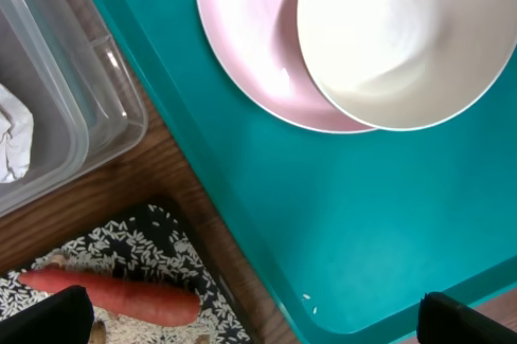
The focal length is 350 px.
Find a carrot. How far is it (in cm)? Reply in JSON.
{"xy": [160, 304], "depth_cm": 24.5}
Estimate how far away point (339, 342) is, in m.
0.285
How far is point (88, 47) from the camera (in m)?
0.220
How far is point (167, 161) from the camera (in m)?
0.250
